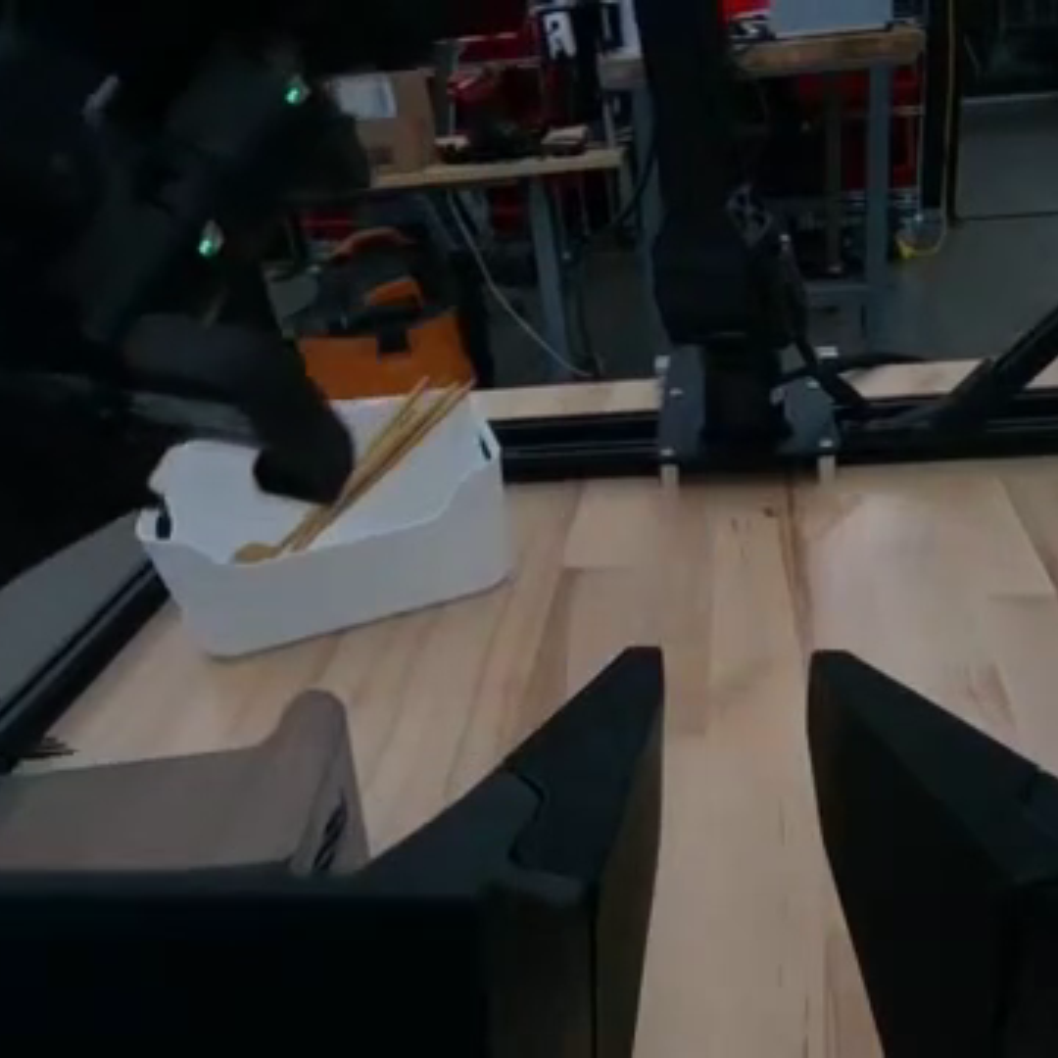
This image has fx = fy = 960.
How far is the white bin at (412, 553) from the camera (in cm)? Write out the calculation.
True size ≈ 18.4 cm
Edges: (152, 558), (504, 504)
Size in pixels = √((504 - 152)² + (558 - 504)²) = 356 px
Distance = focal length · true size / size in pixels = 960 · 18.4 / 356 = 49.6 cm
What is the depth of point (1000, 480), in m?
0.62
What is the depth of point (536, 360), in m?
3.03
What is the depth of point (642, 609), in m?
0.53
